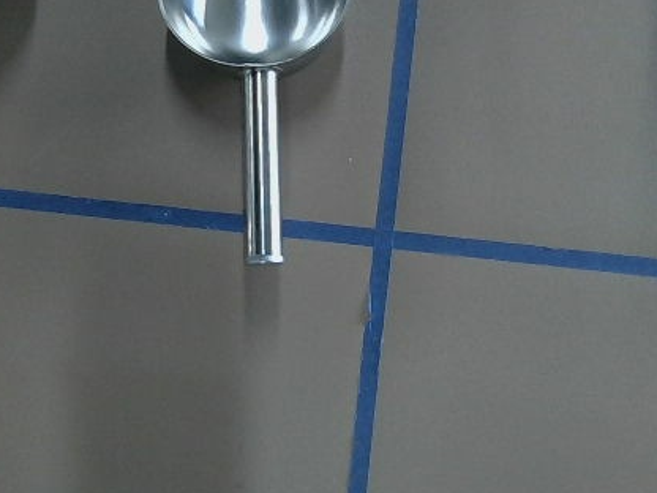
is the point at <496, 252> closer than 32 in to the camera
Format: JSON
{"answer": true}
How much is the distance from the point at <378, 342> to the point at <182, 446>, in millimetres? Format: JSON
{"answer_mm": 118}
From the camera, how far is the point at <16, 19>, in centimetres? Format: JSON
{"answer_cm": 38.8}
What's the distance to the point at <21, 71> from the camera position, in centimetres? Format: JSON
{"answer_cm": 38.9}
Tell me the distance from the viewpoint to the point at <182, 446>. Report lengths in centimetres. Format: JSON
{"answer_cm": 39.3}
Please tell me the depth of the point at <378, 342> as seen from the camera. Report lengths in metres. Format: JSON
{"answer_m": 0.397}
